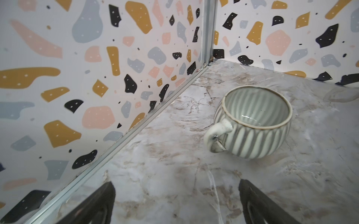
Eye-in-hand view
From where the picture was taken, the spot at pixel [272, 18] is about thirty-two centimetres away.
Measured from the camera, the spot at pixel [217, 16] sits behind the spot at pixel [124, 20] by sixteen centimetres.
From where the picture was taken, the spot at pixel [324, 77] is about thirty-three centimetres away.
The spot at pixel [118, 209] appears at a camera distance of eighteen centimetres.
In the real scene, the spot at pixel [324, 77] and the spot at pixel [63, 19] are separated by fifty-seven centimetres, point to point.
